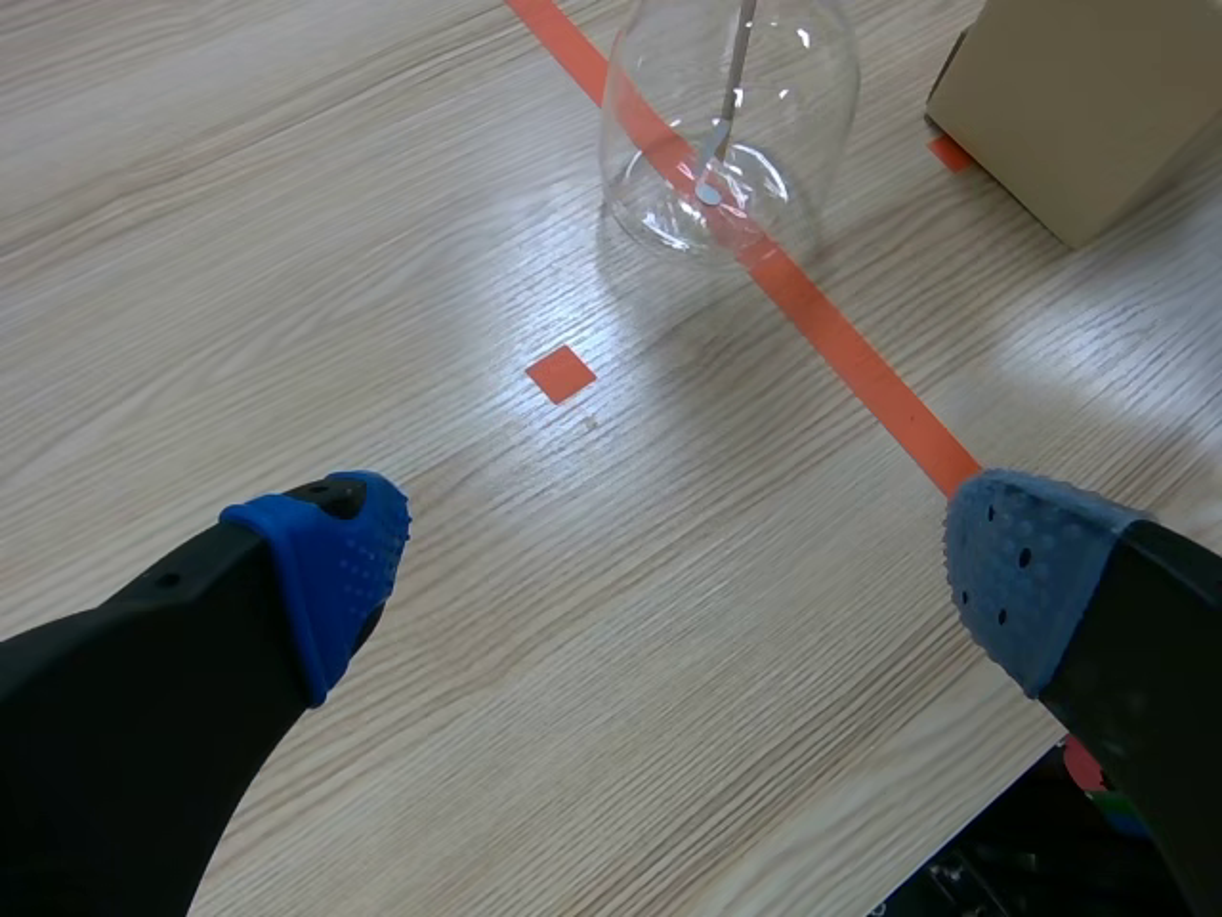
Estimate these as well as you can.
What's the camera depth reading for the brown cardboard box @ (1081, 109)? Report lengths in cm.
28.7 centimetres

